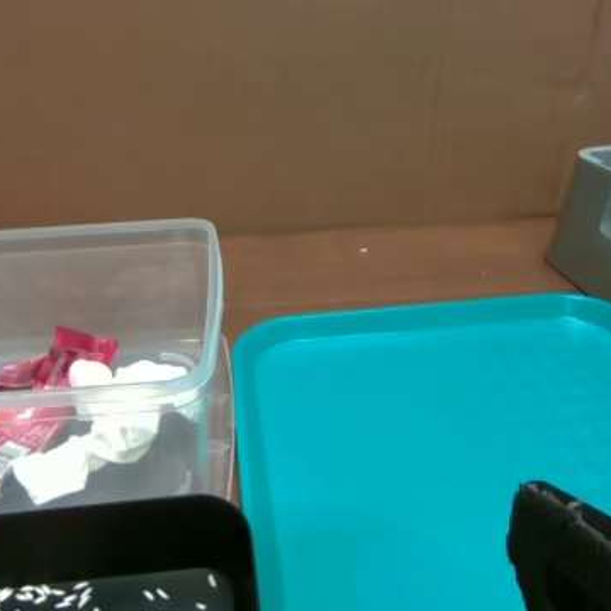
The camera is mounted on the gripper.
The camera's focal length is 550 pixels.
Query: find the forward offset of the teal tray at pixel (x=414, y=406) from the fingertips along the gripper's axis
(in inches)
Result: 8.8 in
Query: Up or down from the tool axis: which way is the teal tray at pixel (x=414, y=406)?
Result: down
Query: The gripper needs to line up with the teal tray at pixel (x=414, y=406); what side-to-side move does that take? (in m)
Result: right: 0.108 m
